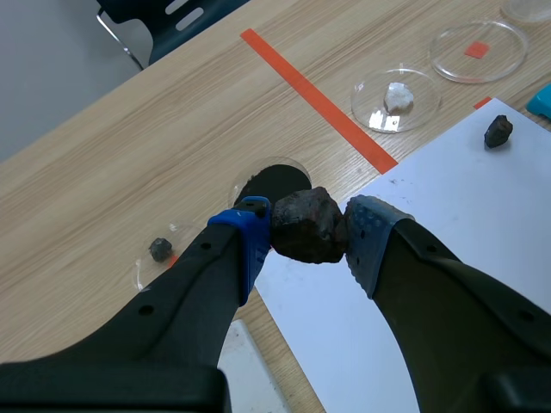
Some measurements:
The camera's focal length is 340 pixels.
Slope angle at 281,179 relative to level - 1°
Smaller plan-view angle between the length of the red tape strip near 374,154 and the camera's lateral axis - 60°
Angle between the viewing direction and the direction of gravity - 33°
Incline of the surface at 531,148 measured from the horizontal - 0°
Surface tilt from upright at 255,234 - 3°
